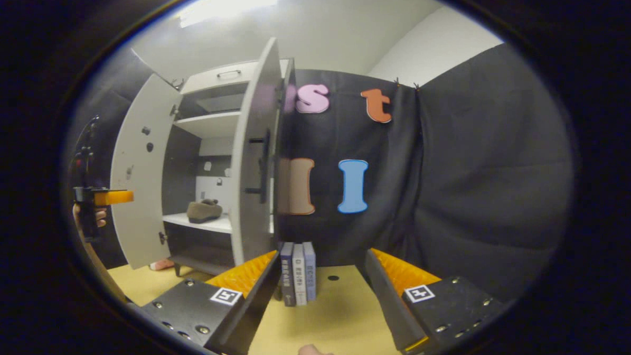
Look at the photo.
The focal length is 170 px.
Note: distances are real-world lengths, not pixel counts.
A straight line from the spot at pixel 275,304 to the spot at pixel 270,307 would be 3.3 cm long.
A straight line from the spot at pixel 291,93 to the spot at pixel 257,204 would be 57.2 cm long.
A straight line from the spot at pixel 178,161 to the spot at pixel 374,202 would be 104.2 cm long.
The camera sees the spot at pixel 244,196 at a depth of 28.1 cm.
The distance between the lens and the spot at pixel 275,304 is 45.9 cm.
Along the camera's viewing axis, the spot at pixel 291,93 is 65.8 cm out.
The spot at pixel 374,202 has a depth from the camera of 88.5 cm.
